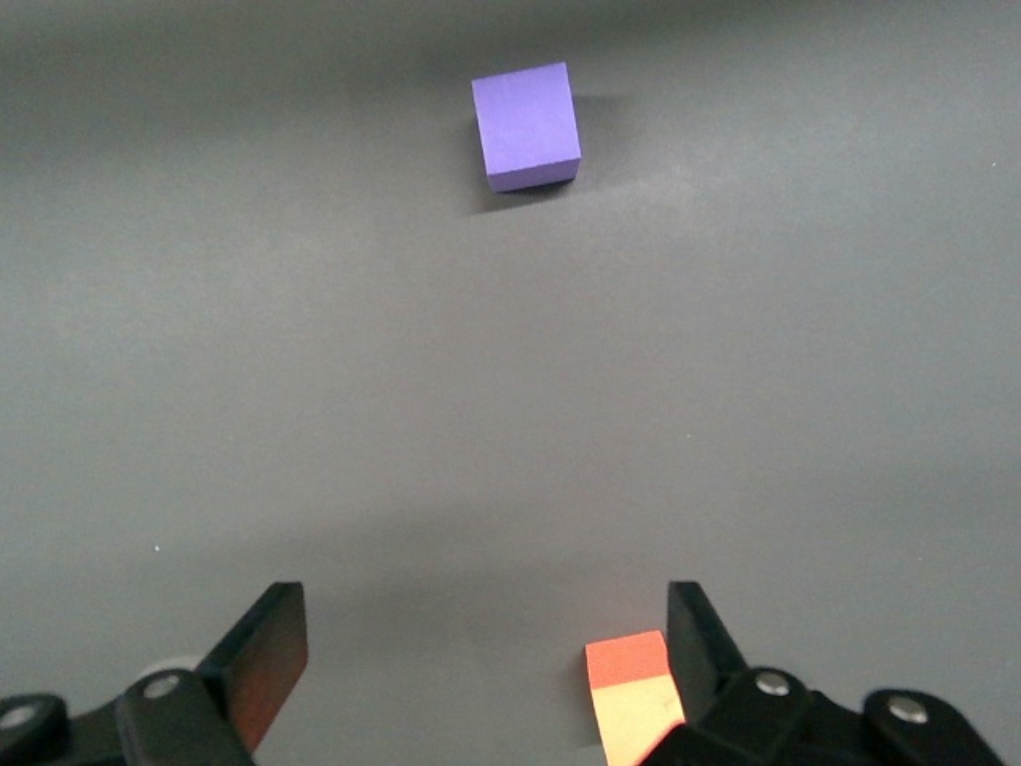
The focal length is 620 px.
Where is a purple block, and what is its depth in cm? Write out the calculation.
Pixel: (522, 107)
Edges: (480, 136), (574, 120)
Apparent span = √((574 − 480)² + (136 − 120)²) = 95 px
Physical span ≈ 6.1 cm
Distance = focal length × physical span / apparent span = 620 × 6.1 / 95 = 39.8 cm
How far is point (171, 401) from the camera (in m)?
0.481
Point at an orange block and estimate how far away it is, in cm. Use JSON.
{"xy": [635, 698], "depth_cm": 42.7}
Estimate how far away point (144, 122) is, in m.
0.461
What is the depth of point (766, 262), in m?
0.451
